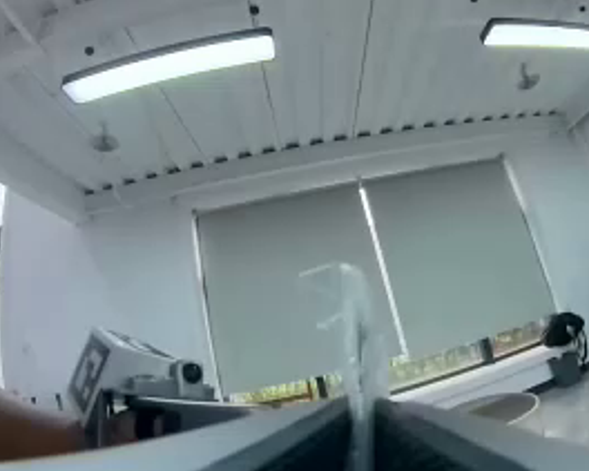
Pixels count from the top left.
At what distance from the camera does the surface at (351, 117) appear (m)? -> About 3.018 metres
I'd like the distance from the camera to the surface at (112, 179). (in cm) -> About 335.3 centimetres
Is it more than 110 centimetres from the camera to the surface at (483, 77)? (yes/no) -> Yes
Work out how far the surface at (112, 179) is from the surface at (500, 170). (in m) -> About 4.200 metres
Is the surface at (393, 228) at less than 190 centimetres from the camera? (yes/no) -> No
